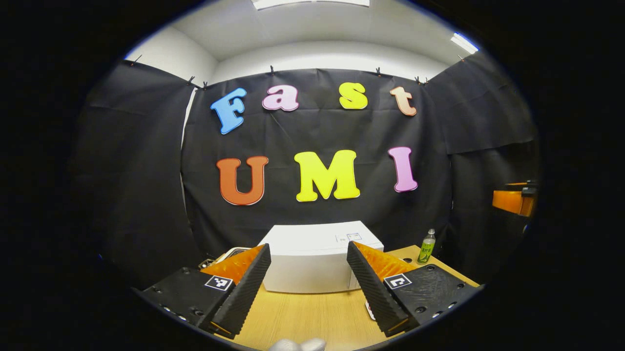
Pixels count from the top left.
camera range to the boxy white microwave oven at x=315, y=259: 36.7 centimeters
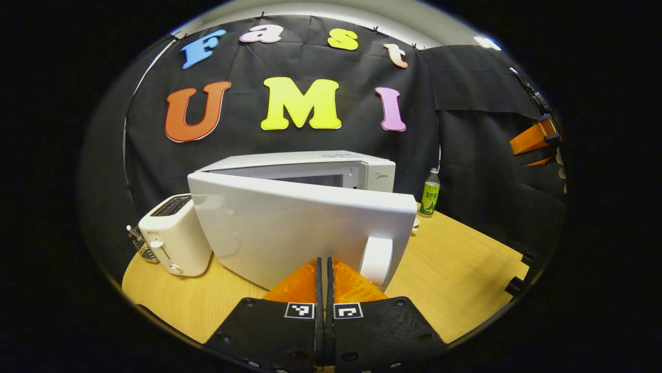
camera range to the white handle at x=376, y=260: 10.8 centimeters
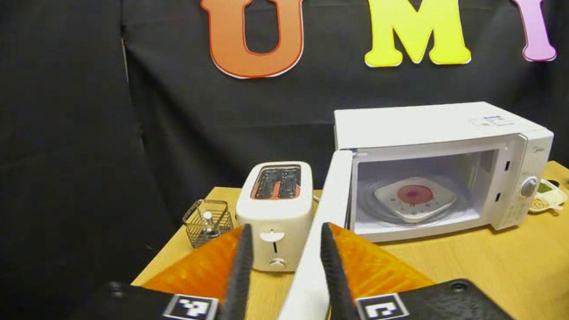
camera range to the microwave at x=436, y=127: 41.5 centimeters
